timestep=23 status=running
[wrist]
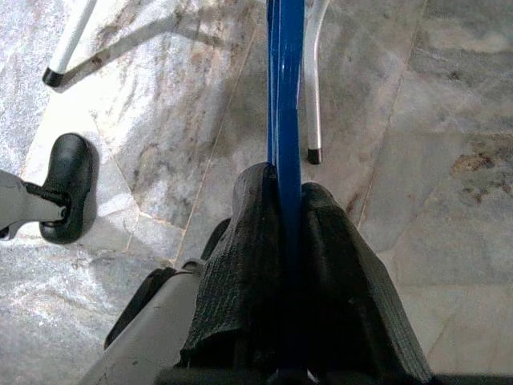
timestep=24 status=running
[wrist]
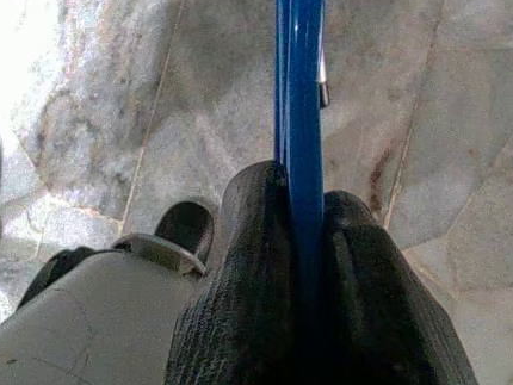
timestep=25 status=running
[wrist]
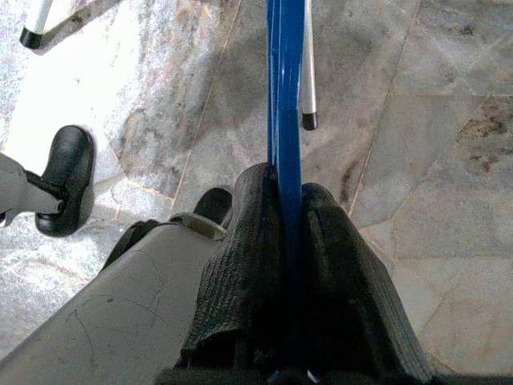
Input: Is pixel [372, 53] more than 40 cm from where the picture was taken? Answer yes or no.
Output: Yes
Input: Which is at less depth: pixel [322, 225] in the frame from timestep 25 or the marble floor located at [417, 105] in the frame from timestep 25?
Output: I'd say pixel [322, 225] in the frame from timestep 25.
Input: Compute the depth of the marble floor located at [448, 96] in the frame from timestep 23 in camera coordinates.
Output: It's about 68.0 cm away.
